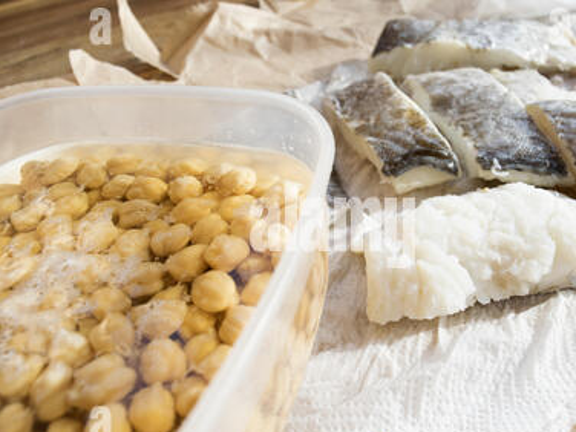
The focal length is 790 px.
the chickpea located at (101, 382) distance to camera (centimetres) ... 18.8
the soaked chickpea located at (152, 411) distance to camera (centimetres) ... 18.3
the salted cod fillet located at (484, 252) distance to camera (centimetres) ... 26.0
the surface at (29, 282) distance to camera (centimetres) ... 21.7
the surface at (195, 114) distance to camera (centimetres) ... 25.7
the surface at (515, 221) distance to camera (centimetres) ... 26.4
